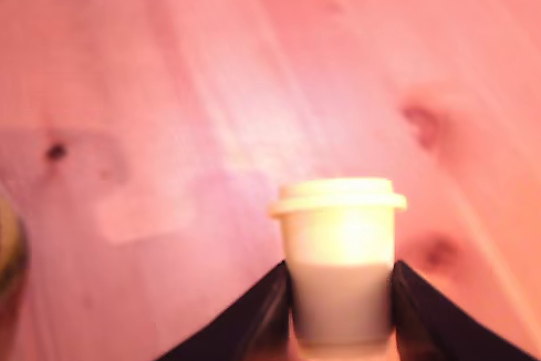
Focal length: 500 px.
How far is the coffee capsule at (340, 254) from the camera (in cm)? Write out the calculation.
True size ≈ 4.0 cm
Opposite edges: (337, 178), (345, 353)
Size in the image = √((345 - 337)² + (353 - 178)²) = 175 px
Depth = focal length · true size / size in the image = 500 · 4.0 / 175 = 11.4 cm
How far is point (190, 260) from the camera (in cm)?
21.2
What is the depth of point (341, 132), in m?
0.25
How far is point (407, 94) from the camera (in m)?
0.27
